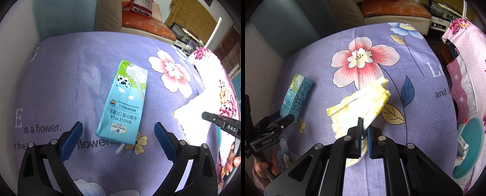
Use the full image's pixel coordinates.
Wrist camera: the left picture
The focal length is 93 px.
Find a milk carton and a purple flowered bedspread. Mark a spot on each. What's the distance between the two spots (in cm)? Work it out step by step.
Milk carton: at (124, 103), depth ≈ 11.6 cm
Purple flowered bedspread: at (63, 84), depth ≈ 14.8 cm
Offset across the image ≈ 11.3 cm
Depth offset = 14.8 − 11.6 = 3.2 cm
Straight-line distance = √(offset across the image² + depth offset²) = √(11.3² + 3.2²) = 11.7 cm
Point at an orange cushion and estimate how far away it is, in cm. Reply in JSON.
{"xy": [146, 27], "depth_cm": 62.4}
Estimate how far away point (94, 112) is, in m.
0.14
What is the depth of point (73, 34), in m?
0.21
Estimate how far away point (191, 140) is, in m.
0.15
